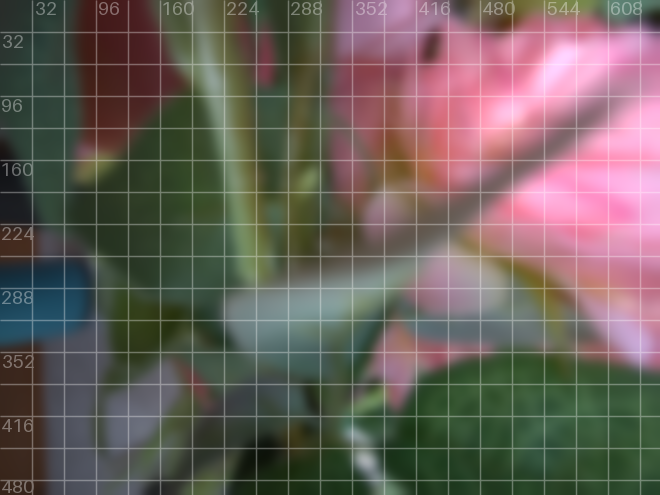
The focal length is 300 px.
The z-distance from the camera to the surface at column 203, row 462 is 6.9cm.
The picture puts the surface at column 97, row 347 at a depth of 35.3cm.
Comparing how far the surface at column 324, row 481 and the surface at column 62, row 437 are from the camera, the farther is the surface at column 62, row 437.
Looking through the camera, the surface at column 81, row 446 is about 37.0cm away.
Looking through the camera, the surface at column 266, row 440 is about 7.2cm away.
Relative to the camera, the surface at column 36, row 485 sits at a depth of 46.8cm.
